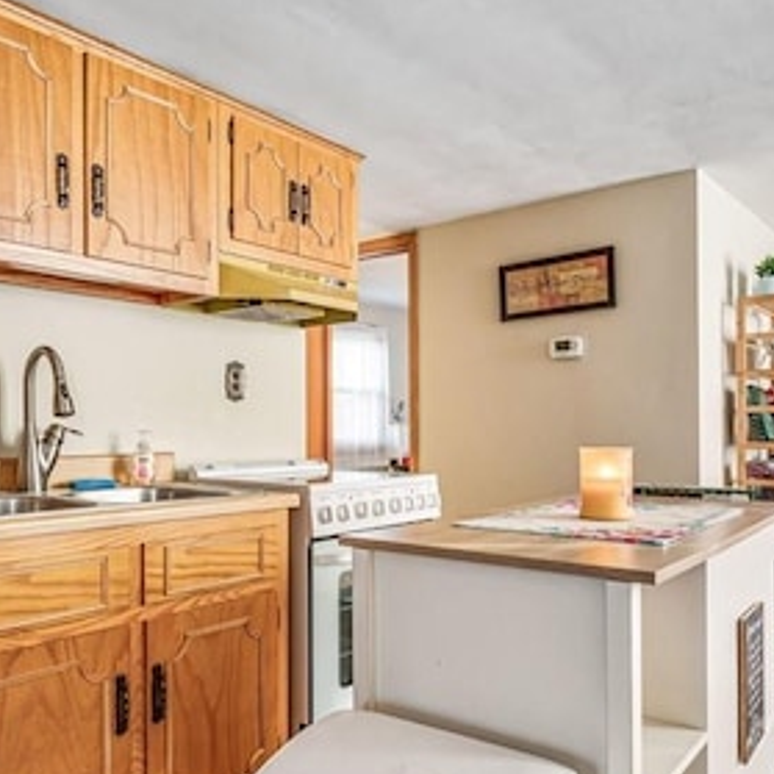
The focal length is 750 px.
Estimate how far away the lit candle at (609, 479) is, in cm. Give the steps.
Edge pixels: (606, 446), (606, 520)
True size ≈ 14.7 cm
Size in pixels = 520 - 446 = 74 px
Distance = focal length × true size / size in pixels = 750 × 14.7 / 74 = 149.0 cm
